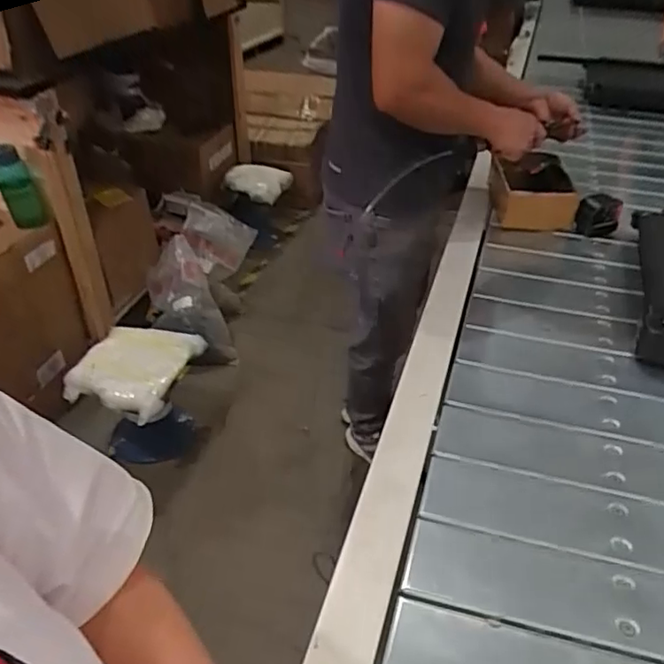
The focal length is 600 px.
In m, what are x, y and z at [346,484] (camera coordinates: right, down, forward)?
(0.044, 0.450, 1.740)

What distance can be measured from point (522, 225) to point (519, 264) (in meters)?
0.167

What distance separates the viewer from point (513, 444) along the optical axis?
78.2cm

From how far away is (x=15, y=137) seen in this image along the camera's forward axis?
1.616 m

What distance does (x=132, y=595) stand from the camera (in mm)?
356

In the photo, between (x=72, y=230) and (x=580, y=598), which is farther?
(x=72, y=230)

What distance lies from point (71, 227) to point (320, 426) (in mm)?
915

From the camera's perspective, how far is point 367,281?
51.31 inches

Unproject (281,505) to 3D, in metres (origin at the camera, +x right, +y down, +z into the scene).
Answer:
(-0.145, 0.507, 1.729)

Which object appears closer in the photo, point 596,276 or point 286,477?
point 596,276

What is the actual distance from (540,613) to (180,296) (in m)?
1.730

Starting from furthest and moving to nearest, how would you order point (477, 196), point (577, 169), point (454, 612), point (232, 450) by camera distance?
point (232, 450), point (577, 169), point (477, 196), point (454, 612)

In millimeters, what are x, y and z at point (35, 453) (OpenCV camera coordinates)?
(-146, 61, 303)

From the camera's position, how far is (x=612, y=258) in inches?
49.62

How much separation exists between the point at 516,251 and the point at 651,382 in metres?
0.446

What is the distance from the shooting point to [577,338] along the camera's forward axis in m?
0.982

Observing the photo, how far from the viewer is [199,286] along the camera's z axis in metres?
2.066

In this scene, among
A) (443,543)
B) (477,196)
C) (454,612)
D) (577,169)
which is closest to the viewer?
(454,612)

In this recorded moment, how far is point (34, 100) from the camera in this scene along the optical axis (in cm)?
155.9

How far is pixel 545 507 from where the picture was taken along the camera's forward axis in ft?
2.270

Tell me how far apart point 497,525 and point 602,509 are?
0.442 feet

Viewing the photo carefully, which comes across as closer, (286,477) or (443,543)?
(443,543)

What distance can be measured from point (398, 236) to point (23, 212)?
1.082 metres
